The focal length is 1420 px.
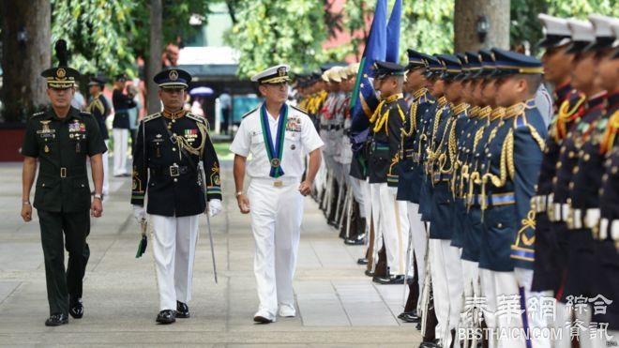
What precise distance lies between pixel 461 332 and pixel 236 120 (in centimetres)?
5111

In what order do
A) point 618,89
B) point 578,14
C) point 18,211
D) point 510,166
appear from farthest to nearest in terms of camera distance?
point 578,14 > point 18,211 > point 510,166 > point 618,89

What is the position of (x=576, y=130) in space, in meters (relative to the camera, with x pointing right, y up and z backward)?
(1.32, 0.21, -7.06)

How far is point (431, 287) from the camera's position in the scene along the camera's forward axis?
10336 mm

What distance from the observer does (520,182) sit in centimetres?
823

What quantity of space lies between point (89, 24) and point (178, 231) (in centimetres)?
2846

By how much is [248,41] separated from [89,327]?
32129mm

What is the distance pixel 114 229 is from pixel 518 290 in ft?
39.3

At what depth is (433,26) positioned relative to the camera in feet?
131

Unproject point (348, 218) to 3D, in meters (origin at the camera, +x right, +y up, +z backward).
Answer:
(0.50, -0.56, -18.25)

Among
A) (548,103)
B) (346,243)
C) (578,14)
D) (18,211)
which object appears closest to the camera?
(548,103)

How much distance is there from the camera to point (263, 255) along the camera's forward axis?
11953 mm

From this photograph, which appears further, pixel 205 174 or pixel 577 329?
pixel 205 174

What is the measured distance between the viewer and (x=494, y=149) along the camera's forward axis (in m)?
8.36

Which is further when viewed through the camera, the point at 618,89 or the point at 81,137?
the point at 81,137

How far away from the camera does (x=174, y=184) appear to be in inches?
470

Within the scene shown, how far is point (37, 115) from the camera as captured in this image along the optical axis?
39.0 ft

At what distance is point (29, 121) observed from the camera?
11.8 m

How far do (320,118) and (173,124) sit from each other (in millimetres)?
10647

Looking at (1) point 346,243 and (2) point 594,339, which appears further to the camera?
(1) point 346,243

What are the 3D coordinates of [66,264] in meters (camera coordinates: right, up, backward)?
(-2.57, -0.95, -15.03)

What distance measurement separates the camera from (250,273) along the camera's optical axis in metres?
15.0

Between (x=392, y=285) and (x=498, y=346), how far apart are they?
5424 millimetres
